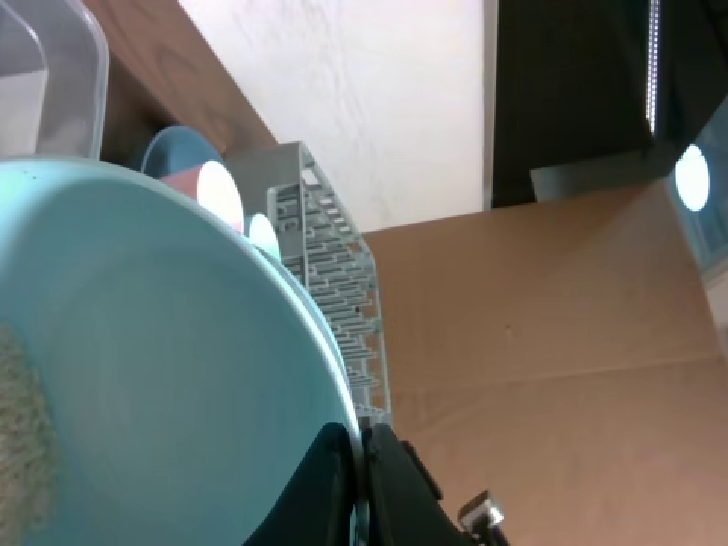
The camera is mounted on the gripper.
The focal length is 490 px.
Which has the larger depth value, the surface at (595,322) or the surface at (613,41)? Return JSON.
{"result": "surface at (595,322)"}

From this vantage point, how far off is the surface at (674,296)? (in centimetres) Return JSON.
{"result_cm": 105.2}

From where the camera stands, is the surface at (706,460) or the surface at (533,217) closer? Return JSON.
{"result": "surface at (706,460)"}

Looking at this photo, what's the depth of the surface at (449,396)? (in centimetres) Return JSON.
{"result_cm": 109.4}

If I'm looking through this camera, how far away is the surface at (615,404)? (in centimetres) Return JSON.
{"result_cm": 101.6}

